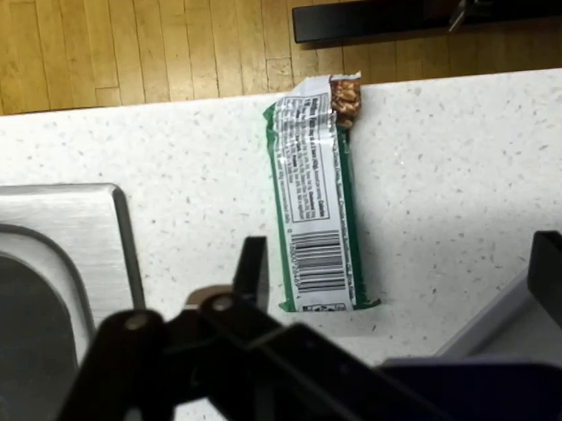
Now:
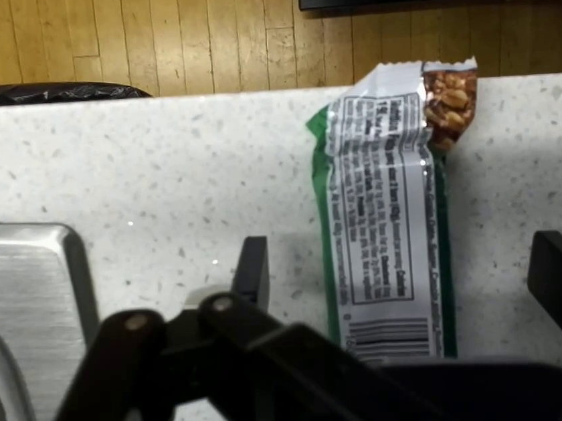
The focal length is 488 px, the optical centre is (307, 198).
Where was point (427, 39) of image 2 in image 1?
[411, 65]
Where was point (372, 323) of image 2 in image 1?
[305, 234]
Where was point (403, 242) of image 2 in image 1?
[321, 182]
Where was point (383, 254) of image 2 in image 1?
[310, 190]
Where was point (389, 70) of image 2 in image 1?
[311, 80]
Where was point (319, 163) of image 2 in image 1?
[270, 136]
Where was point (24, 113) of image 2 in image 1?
[89, 113]
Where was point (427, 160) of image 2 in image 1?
[333, 132]
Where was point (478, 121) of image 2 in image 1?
[369, 110]
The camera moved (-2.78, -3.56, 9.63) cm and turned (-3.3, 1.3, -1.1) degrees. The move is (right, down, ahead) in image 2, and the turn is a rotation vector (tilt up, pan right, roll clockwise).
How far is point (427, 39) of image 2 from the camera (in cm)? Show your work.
Same point in image 1: (411, 65)
Lens distortion: small
With the camera's turn undone = (411, 65) rotated by (3.3, -1.3, 1.1) degrees = (404, 37)
Disparity in x = 404 - 427 = -23 px
Pixels from centre = 404 - 307 = 97 px
Depth = (focal length * move right - pixels from centre * move ahead) / disparity = (488 * (-2.78) - 97 * 9.63) / (-23) = (-1356.64 - 934.11) / (-23) = -2290.75 / (-23) = 99.6 cm
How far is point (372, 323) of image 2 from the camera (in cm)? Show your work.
Same point in image 1: (305, 234)
Lens distortion: small
With the camera's turn undone = (305, 234) rotated by (3.3, -1.3, 1.1) degrees = (294, 206)
Disparity in y = 206 - 323 = -117 px
Pixels from centre = 206 - 198 = 8 px
Depth = (focal length * move down - pixels from centre * move ahead) / disparity = (488 * (-3.56) - 8 * 9.63) / (-117) = (-1737.28 - 77.04) / (-117) = -1814.32 / (-117) = 15.5 cm
